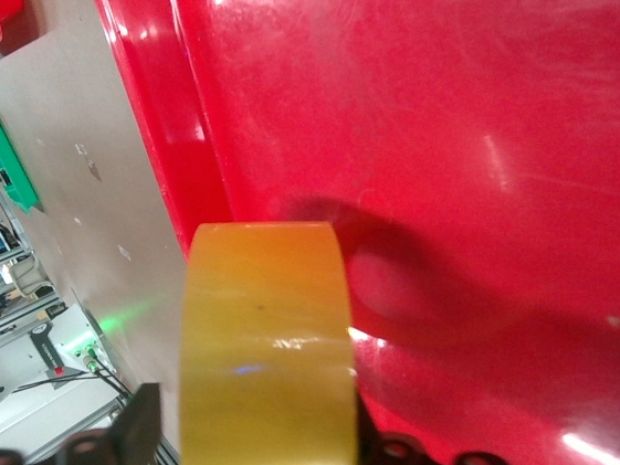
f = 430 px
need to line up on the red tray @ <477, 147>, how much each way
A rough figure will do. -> right: 7 centimeters, up: 9 centimeters
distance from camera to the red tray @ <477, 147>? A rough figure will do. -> about 12 centimeters
